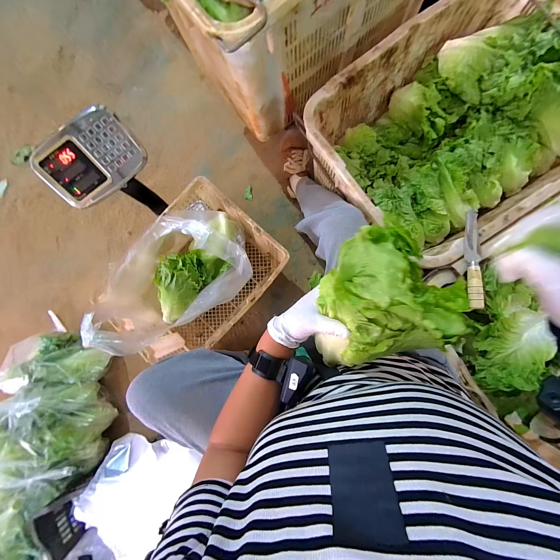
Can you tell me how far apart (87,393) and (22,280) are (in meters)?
0.579

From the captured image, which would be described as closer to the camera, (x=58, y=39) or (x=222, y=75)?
(x=222, y=75)

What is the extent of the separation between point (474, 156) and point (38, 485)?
153.7 cm

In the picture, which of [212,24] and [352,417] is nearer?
[352,417]

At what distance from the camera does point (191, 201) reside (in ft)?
2.337

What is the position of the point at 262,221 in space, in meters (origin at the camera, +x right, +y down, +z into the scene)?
(-0.067, -0.220, 0.906)

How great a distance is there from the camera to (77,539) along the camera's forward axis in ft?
2.342

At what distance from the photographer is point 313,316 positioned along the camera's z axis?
1.125 ft

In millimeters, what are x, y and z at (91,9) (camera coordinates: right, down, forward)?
(-806, -1158, 1034)

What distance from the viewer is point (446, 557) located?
14.4cm

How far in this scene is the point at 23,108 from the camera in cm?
109.4

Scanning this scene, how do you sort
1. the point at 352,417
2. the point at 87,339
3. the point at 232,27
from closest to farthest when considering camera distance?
the point at 352,417, the point at 232,27, the point at 87,339

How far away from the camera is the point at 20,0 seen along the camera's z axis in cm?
105.6

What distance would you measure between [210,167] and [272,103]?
16.64 inches

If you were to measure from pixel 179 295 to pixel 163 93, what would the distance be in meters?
0.843

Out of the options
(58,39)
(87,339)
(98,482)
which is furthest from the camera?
(58,39)

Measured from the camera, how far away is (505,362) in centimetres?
46.7

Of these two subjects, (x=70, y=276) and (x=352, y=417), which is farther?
(x=70, y=276)

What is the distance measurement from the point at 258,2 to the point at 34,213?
1.168 meters

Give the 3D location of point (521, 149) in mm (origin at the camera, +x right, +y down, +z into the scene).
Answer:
(600, -324, 601)

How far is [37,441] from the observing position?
718 millimetres

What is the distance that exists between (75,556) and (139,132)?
139.9 cm

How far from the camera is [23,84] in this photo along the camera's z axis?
3.536 feet
